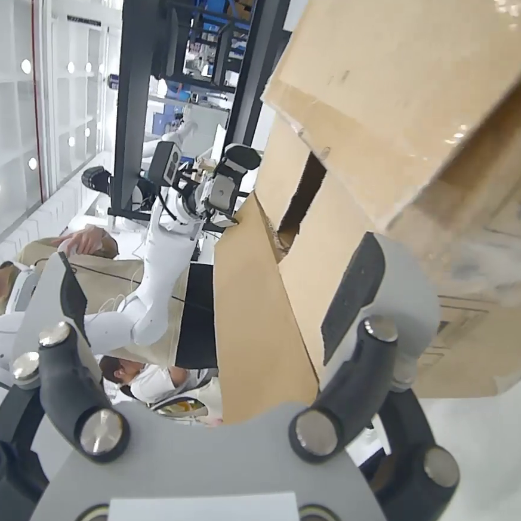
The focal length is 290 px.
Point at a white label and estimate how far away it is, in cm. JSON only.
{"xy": [251, 515], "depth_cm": 4.5}
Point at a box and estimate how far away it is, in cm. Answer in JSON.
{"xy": [439, 97], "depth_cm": 12.0}
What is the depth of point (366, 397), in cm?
6.3
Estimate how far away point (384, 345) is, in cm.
7.0
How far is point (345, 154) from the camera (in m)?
0.17
